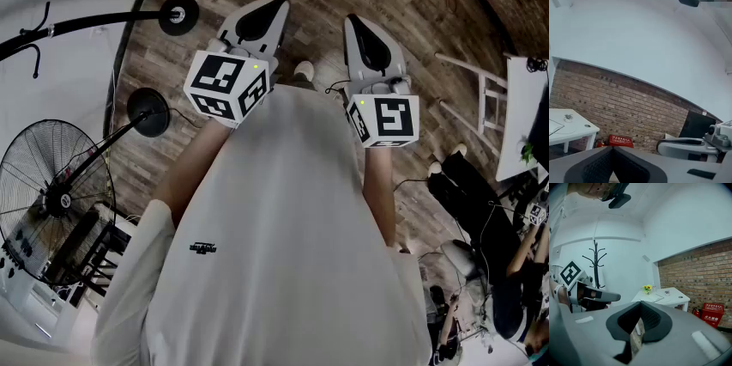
closest to cam between the point at (x=693, y=92) and the white table at (x=579, y=124)?

The white table at (x=579, y=124) is in front.

Measure how much further back the point at (x=655, y=119) is relative to the brick wall at (x=621, y=108). (in cm)

Looks like 20.8 cm.

Compute the depth of the point at (x=568, y=104) in camera coordinates. (in cm)

90.7 cm from the camera.

Could you estimate how far the point at (x=661, y=135) is from the camera, in cm?

I'd say 144.8 cm.

What's the distance to the point at (x=668, y=62) from the camera position, in cm?

About 128.2 cm from the camera.

what depth is the point at (x=559, y=63) at
(in cm)

It's roughly 87.3 cm from the lens.

